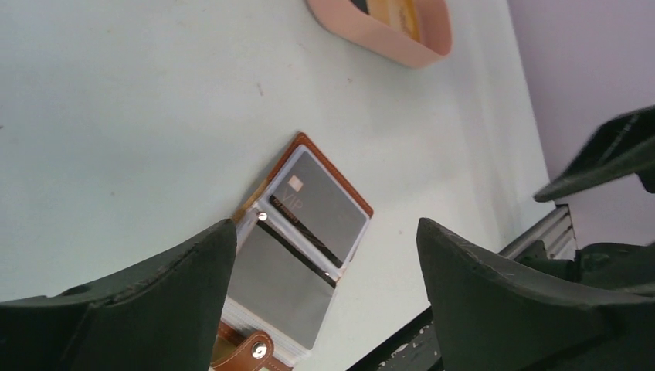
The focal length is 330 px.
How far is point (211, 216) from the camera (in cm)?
22.0
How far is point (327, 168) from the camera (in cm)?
28.6
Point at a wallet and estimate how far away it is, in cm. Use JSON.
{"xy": [303, 216], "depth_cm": 25.4}
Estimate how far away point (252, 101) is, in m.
0.252
